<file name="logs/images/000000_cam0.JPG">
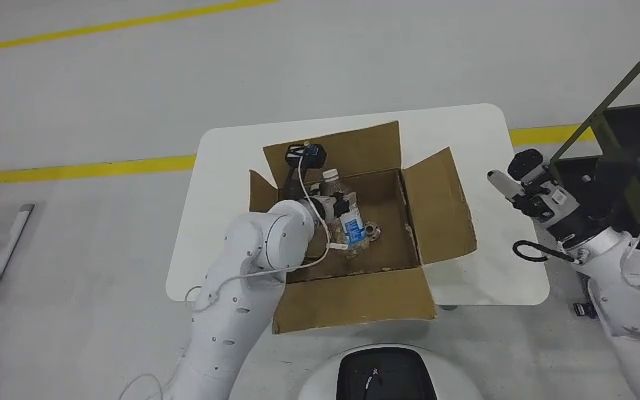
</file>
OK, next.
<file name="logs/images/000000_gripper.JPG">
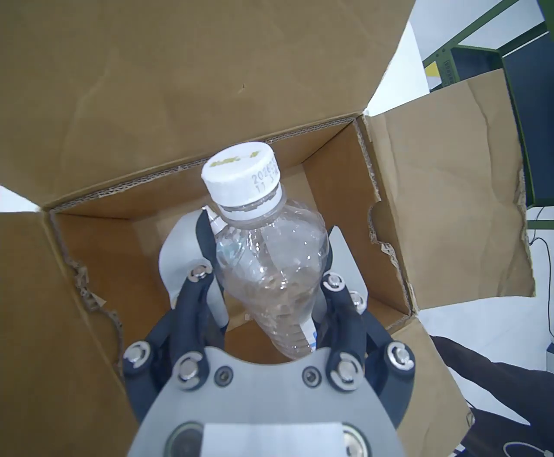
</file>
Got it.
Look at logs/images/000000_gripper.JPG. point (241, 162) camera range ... 3.7 inches
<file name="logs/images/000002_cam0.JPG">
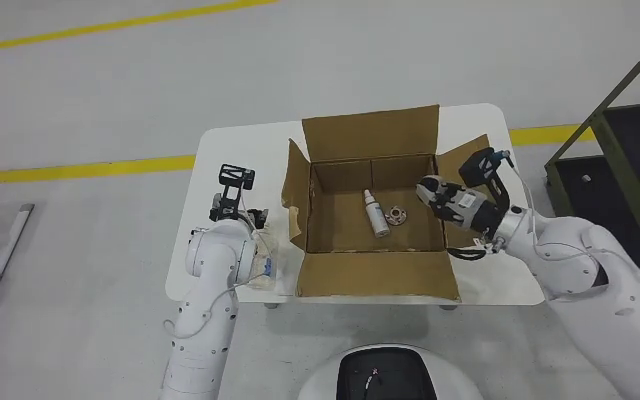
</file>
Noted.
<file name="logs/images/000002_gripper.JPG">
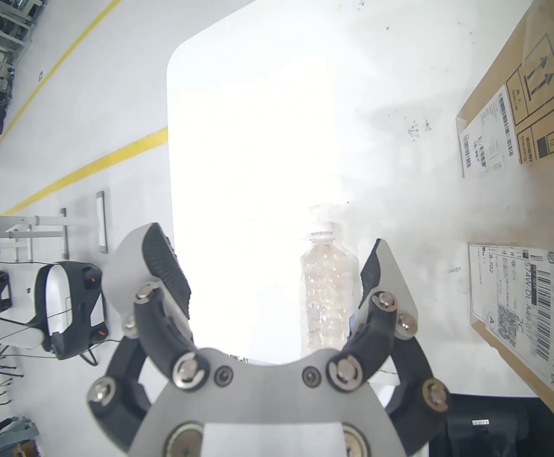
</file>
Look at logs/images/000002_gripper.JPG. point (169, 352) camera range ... 2.6 inches
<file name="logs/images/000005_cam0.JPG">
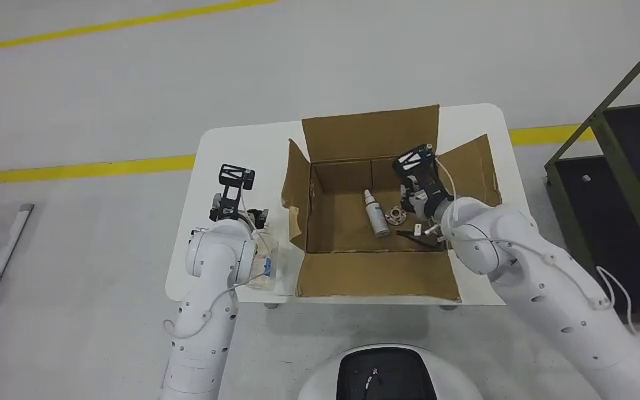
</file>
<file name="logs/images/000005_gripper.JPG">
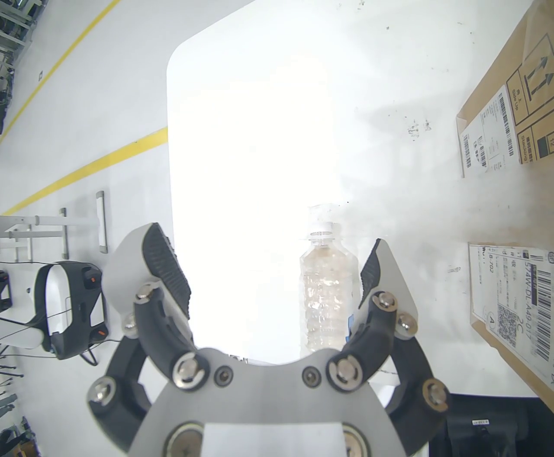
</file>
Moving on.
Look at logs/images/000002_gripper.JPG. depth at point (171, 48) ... 48.3 inches
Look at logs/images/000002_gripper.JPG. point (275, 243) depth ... 12.3 inches
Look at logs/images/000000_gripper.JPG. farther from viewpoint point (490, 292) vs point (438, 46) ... Point (438, 46)
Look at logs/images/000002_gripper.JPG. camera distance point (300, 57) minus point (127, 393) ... 8.7 inches
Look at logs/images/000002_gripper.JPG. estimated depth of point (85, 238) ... 65.4 inches
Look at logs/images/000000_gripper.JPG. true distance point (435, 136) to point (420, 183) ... 2.0 inches
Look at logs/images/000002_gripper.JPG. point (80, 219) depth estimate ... 59.4 inches
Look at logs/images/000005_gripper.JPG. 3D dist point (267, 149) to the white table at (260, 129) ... 1.4 inches
